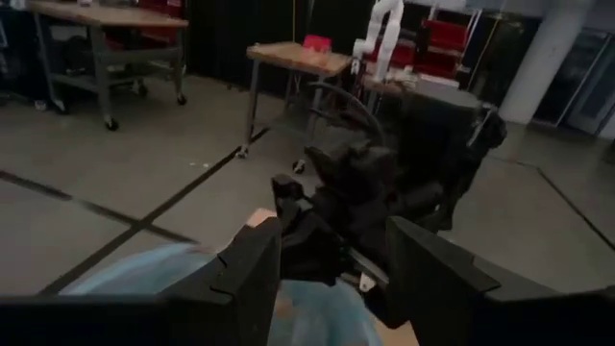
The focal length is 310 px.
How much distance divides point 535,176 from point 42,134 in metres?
5.612

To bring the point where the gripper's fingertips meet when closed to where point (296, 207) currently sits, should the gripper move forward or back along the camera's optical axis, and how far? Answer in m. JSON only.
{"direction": "forward", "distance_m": 0.144}

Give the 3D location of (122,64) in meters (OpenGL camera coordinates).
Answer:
(-1.948, 1.152, -3.207)

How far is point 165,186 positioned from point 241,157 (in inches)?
33.51

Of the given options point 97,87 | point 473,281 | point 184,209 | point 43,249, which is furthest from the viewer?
point 97,87

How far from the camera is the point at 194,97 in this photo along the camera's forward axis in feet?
14.260

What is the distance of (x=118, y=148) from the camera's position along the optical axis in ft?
9.056

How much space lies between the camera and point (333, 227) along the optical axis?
243 millimetres

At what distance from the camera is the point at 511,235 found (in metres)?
2.715

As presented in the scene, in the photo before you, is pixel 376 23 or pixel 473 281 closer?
pixel 473 281

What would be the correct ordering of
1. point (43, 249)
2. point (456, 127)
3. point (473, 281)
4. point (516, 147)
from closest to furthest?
point (473, 281), point (456, 127), point (43, 249), point (516, 147)

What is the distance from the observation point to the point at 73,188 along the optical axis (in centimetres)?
215.8

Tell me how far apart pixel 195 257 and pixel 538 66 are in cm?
680.6

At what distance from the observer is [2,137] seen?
2535 millimetres

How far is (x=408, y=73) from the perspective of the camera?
283.7cm

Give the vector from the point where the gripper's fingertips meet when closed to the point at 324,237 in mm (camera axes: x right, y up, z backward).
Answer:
(1, -29, -128)

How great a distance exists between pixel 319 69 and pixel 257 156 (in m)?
1.060

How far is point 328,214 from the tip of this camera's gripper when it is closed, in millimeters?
132

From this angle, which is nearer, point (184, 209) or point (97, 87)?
point (184, 209)

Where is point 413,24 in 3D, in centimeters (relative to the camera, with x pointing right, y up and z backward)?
(151.5, 219.9, -449.7)

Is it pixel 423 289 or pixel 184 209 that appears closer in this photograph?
pixel 423 289

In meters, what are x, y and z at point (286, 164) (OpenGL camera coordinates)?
(-0.228, 0.107, -3.117)

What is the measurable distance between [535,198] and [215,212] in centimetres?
350.6

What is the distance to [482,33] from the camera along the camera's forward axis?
460.0 cm

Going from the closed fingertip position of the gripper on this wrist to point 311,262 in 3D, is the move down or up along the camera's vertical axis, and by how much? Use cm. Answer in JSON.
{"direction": "down", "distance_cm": 5.0}

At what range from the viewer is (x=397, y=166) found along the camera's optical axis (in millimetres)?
281

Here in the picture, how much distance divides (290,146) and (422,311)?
11.325 ft
